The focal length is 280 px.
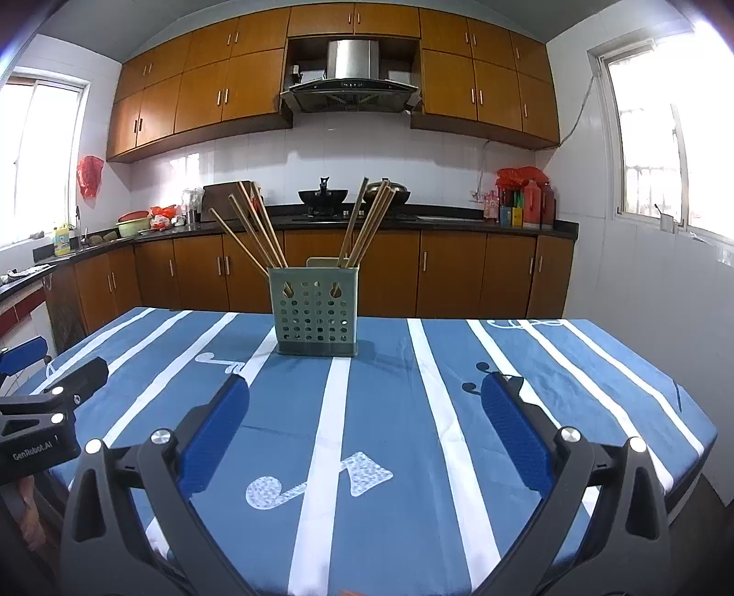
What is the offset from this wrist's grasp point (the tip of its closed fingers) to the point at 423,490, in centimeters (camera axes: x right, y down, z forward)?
(5.0, 13.5, 7.7)

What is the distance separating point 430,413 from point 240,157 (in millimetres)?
2208

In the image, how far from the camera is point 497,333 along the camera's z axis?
0.52 metres

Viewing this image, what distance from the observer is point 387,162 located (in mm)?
1910

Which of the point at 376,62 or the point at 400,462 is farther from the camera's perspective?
the point at 376,62

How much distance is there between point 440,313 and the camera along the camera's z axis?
1.69 meters

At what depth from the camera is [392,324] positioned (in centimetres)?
55.8

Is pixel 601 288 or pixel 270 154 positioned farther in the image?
pixel 270 154

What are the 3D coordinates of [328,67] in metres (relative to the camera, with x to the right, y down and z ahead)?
(-0.253, -1.557, 1.406)

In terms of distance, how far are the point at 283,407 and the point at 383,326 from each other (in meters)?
0.28

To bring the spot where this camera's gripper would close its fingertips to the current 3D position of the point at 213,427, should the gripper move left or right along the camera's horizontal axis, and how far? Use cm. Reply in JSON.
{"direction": "left", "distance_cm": 5.3}

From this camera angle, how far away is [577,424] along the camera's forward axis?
0.845 ft

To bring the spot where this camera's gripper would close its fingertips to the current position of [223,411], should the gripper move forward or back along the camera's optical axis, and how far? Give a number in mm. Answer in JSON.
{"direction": "back", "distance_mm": 42}

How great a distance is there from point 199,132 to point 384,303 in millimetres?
1794

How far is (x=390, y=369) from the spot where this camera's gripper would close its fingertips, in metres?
0.29

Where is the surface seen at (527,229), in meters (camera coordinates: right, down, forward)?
(1.046, -0.452, 1.578)

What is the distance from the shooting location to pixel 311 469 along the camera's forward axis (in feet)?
0.75

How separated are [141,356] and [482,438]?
540 millimetres

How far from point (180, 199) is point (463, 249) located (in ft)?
7.25

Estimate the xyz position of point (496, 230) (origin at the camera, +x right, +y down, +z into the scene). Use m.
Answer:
(0.783, -0.411, 1.538)

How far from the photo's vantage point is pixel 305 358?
1.410ft

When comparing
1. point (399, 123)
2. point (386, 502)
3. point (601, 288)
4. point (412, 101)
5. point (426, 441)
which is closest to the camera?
point (386, 502)

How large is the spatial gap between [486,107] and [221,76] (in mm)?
1821

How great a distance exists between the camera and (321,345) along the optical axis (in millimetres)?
433

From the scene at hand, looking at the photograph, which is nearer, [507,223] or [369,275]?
[369,275]

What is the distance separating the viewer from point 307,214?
6.103 ft

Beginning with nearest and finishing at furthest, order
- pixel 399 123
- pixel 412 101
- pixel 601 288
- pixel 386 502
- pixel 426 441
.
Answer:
pixel 386 502 < pixel 426 441 < pixel 601 288 < pixel 412 101 < pixel 399 123
